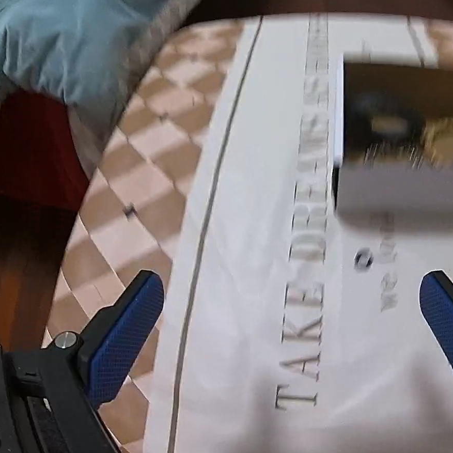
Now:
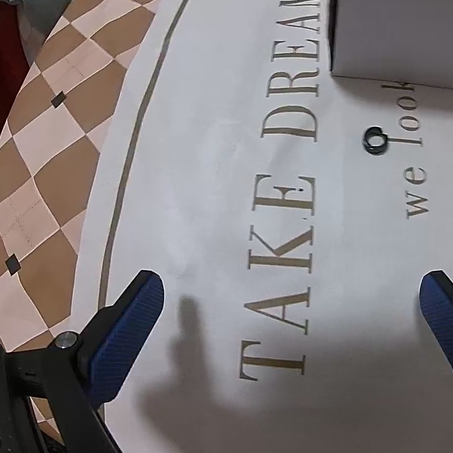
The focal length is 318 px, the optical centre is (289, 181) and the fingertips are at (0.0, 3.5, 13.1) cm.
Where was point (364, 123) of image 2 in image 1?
[356, 247]
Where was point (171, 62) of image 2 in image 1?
[221, 194]
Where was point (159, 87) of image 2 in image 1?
[214, 214]
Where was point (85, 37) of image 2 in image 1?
[144, 158]
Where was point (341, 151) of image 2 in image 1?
[340, 267]
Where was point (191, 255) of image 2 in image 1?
[244, 334]
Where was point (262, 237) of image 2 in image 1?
[291, 322]
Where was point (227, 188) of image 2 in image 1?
[266, 291]
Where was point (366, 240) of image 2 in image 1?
[356, 323]
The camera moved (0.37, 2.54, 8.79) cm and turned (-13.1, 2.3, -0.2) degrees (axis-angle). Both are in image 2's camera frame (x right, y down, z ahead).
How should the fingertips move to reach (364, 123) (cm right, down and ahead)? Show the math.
Match in image 1: (356, 247)
Lens distortion: too large to triangulate
Depth ≈ 16.0 cm
Right of the camera ≈ 3.9 cm
Down from the camera ≈ -3.0 cm
From the fingertips = (right, down, depth) − fingertips = (3.9, -3.0, 16.0) − (0.0, 3.5, 13.1) = (3.9, -6.5, 2.9) cm
Between the fingers? no
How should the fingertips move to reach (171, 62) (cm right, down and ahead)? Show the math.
Match in image 1: (221, 194)
Lens distortion: too large to triangulate
Depth ≈ 18.3 cm
Right of the camera ≈ -7.5 cm
Down from the camera ≈ -7.6 cm
From the fingertips = (right, down, depth) − fingertips = (-7.5, -7.6, 18.3) − (0.0, 3.5, 13.1) = (-7.5, -11.1, 5.2) cm
Between the fingers? no
